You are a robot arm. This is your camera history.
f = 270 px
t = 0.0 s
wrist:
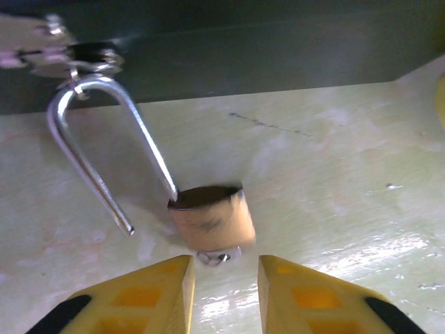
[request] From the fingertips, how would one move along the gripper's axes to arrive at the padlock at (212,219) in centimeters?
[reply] left: 0.5 centimetres, up: 0.2 centimetres, forward: 1.5 centimetres
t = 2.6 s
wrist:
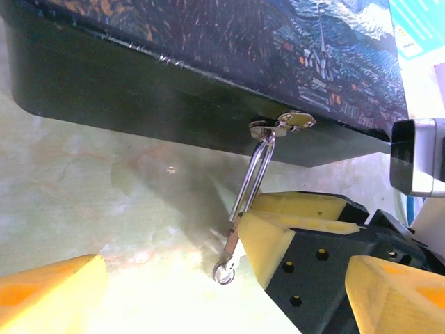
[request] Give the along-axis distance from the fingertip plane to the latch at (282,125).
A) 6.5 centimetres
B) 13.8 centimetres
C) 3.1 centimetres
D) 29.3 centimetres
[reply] A
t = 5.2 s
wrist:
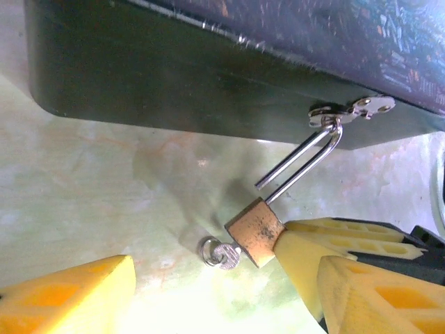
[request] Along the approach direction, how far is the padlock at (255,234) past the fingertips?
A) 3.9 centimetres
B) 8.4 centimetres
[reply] A
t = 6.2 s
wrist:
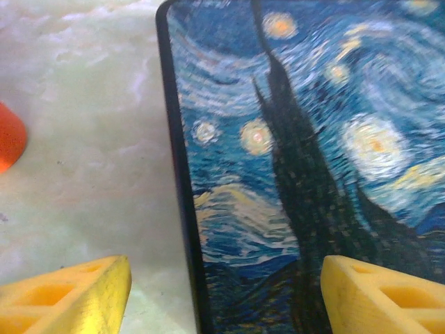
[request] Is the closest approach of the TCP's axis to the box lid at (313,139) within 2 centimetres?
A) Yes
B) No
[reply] B
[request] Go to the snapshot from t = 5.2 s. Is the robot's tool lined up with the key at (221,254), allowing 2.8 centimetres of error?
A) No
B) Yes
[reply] A
